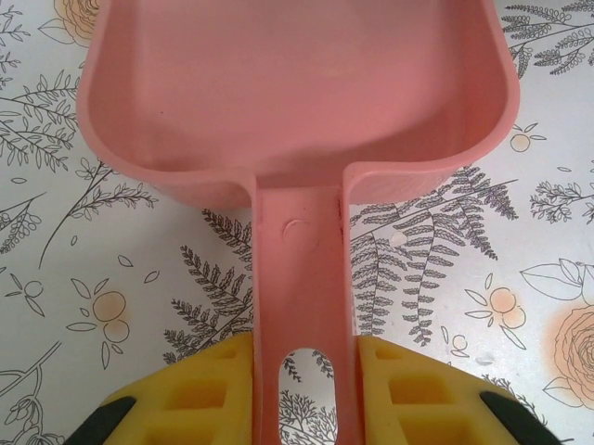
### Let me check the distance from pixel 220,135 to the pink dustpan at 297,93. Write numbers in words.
Four centimetres.

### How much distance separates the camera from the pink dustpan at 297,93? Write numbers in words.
Fifteen centimetres.

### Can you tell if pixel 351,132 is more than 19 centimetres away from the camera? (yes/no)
No.

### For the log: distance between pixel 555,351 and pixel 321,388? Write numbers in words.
Nine centimetres.

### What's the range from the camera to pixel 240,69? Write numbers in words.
Fifteen centimetres.

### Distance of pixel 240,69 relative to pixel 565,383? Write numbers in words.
Eighteen centimetres.

